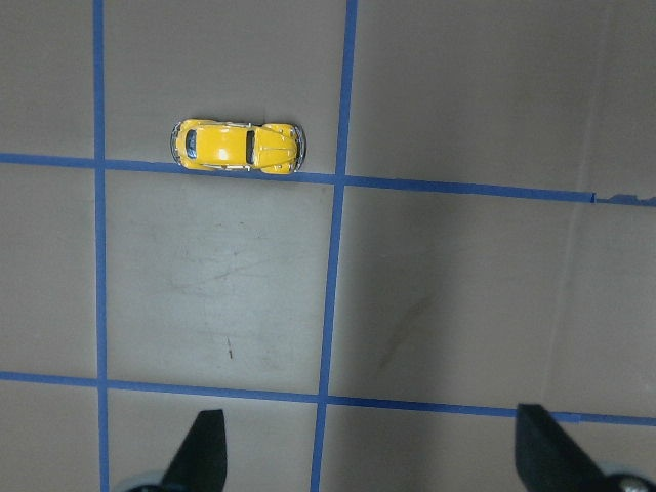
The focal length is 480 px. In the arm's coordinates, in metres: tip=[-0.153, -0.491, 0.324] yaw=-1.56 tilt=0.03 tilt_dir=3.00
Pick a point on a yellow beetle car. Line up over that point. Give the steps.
Yellow beetle car: at (203, 144)
Spot straight below the gripper: (346, 257)
Offset right in the image ≈ -0.129 m
Offset up in the image ≈ 0.113 m
Image right, in the arm's axes = (cos(yaw), sin(yaw)) = (cos(-1.56), sin(-1.56)) = (0.011, -1.000)
Image up, in the arm's axes = (-sin(yaw), cos(yaw)) = (1.000, 0.011)
Move = offset right × image right + offset up × image up = -0.129 × (0.011, -1.000) + 0.113 × (1.000, 0.011) = (0.112, 0.130) m
New position = tip + move = (-0.153, -0.491) + (0.112, 0.130) = (-0.041, -0.361) m
Distance to move = √(0.112² + 0.130²) = 0.172 m
Lined up already (within 0.02 m)? 0.172 ≥ 0.02, so no
